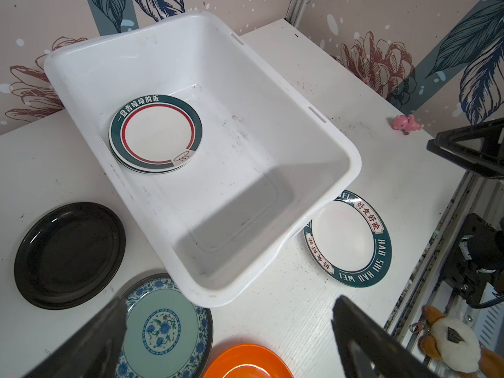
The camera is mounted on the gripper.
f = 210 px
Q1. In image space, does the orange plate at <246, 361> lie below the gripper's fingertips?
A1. Yes

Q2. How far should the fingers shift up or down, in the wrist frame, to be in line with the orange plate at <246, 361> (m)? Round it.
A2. 0.27 metres down

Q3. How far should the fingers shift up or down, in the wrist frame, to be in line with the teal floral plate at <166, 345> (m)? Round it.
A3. 0.25 metres down

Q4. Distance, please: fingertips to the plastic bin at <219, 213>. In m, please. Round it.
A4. About 0.31 metres

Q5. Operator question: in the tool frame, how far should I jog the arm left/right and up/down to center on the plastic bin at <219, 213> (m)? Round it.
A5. 0.01 metres to the left and 0.14 metres down

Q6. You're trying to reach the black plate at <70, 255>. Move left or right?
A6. Left

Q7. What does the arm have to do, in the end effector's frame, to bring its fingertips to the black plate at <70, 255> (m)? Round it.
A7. 0.25 metres to the left, 0.15 metres down and 0.19 metres forward

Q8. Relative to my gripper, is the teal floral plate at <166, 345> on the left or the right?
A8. Left

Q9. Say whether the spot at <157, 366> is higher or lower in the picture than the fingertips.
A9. Lower

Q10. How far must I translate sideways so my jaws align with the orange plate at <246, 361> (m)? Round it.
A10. 0.03 metres to the right

